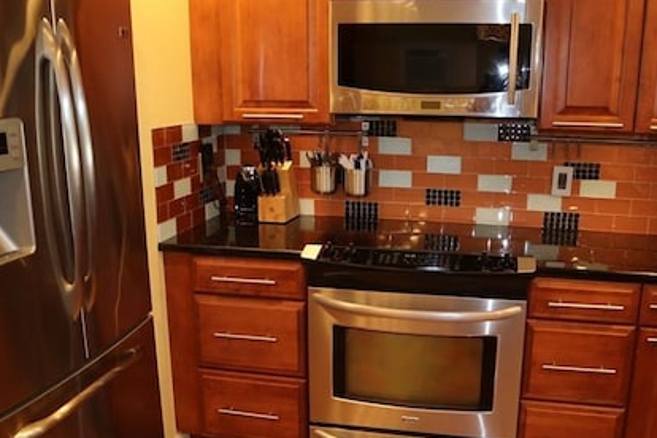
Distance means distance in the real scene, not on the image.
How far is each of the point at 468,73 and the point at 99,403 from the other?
1638 millimetres

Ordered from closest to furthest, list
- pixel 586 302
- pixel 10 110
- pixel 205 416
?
pixel 10 110, pixel 586 302, pixel 205 416

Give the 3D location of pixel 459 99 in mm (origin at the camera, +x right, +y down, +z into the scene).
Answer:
(464, -422, 2435)

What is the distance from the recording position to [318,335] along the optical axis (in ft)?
8.11

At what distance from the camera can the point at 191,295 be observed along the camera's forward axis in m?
2.60

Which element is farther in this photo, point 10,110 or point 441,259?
point 441,259

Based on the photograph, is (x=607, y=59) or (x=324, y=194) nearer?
(x=607, y=59)

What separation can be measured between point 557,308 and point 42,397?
63.8 inches

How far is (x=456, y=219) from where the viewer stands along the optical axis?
292 cm

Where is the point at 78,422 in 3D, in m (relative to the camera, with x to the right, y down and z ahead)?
(-0.71, 0.58, 1.94)

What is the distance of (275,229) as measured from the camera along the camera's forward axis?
279cm

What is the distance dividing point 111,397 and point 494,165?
1.74 metres

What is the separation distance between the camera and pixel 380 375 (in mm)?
2475

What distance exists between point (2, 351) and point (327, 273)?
3.61 ft

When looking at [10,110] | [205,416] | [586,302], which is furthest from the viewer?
[205,416]

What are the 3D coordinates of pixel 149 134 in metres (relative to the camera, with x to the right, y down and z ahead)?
(-0.63, -0.30, 2.46)

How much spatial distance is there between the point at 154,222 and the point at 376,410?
107 cm

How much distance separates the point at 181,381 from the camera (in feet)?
8.83

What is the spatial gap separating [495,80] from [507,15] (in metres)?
0.22

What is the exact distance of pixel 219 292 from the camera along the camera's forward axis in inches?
101

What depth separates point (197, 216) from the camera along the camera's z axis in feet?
9.43

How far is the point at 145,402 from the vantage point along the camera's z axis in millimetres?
2325

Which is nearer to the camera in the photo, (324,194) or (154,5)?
(154,5)
